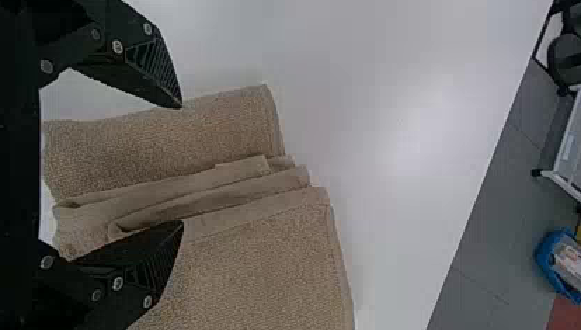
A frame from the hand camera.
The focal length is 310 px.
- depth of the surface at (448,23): 0.358 metres
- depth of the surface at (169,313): 0.211 metres
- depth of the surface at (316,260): 0.245 metres
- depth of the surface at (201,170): 0.238 metres
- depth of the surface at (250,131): 0.252 metres
